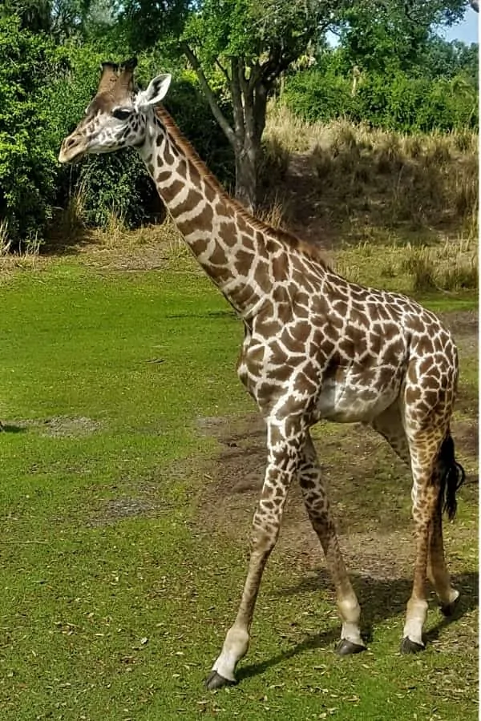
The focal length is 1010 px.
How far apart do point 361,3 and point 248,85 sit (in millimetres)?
3687

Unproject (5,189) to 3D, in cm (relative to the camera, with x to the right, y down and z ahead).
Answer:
(-461, -335, 1972)

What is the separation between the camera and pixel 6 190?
19734 mm

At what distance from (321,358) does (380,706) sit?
5.52ft

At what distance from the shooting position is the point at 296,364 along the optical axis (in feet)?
16.2

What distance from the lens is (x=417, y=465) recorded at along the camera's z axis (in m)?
5.29

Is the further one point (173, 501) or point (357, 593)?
point (173, 501)

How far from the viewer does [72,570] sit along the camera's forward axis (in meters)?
6.43

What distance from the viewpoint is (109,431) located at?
9.64 m

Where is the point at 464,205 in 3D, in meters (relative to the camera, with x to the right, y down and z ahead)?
(5.06, -3.51, 22.73)

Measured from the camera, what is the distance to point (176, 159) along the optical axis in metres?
5.09

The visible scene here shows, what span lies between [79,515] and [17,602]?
152 cm

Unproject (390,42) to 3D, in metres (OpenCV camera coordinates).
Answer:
(2.97, -6.32, 19.95)

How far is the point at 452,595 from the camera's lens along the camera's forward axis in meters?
5.64

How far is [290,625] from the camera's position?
5.62 metres

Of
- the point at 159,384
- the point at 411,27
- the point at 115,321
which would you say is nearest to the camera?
the point at 159,384

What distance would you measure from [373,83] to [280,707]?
24.9m

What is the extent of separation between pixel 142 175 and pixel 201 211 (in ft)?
56.6

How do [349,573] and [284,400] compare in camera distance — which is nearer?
[284,400]

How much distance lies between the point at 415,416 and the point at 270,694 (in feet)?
5.17

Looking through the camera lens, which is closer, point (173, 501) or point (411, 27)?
point (173, 501)

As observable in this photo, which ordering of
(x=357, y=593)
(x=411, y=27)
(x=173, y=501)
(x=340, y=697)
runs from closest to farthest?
1. (x=340, y=697)
2. (x=357, y=593)
3. (x=173, y=501)
4. (x=411, y=27)

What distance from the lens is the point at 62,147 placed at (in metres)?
5.00
